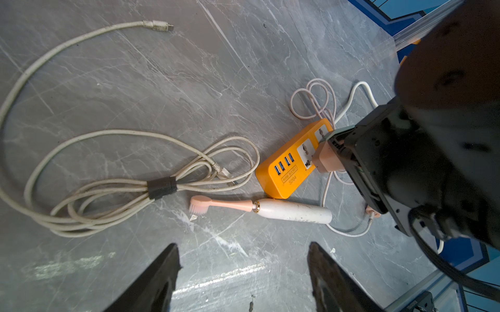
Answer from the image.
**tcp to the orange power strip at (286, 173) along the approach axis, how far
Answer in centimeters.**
14.0

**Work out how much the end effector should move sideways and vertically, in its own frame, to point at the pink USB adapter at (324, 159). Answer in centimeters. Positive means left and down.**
(-10.9, 2.6)

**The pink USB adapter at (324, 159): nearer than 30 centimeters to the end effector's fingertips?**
yes

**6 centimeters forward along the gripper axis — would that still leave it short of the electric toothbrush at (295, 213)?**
yes

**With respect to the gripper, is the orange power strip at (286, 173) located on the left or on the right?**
right

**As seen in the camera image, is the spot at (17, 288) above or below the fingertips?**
below

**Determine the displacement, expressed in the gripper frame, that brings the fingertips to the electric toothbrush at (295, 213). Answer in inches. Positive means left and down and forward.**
(-2.8, 3.6, 4.7)

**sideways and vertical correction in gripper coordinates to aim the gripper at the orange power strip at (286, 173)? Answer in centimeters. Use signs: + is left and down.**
(-5.8, 4.4)

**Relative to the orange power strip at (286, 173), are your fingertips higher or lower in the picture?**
lower

